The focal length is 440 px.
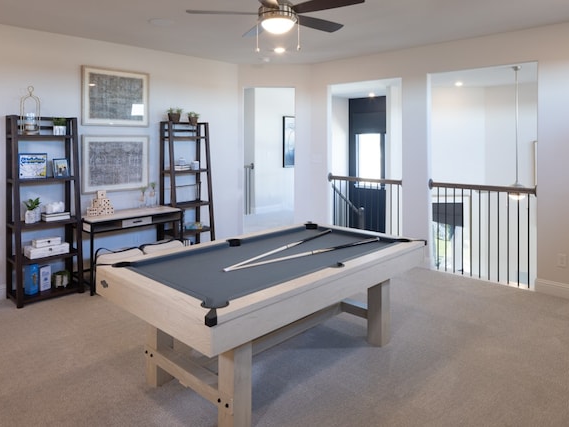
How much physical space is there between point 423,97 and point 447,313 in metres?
2.61

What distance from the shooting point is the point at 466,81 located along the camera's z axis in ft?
23.7

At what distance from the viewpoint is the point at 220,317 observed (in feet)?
5.91

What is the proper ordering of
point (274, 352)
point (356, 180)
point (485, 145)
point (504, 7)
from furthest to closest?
point (485, 145), point (356, 180), point (504, 7), point (274, 352)

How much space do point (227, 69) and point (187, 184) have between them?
1698 mm

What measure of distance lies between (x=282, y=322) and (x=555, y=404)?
1.64 metres

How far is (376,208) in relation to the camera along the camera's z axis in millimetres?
9637

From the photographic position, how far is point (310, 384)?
2694 mm

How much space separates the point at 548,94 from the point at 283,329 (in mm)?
3532

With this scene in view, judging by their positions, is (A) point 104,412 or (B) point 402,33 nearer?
(A) point 104,412

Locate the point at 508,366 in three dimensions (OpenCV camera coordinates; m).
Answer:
(1.46, 1.00, 2.88)

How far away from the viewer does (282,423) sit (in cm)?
231

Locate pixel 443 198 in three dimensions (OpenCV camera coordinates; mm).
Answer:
(3037, -286, 8432)

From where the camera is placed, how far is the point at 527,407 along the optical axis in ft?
7.95

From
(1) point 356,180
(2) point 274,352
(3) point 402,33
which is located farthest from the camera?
(1) point 356,180

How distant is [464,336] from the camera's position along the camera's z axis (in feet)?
11.0

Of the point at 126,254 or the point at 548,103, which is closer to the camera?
the point at 126,254

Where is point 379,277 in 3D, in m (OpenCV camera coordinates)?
(0.60, 0.40, 2.78)

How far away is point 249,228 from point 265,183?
68.0 inches

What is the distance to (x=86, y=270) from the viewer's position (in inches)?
185

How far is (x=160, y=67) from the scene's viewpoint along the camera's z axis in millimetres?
5304

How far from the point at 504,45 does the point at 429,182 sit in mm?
1620

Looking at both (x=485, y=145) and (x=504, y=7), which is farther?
(x=485, y=145)
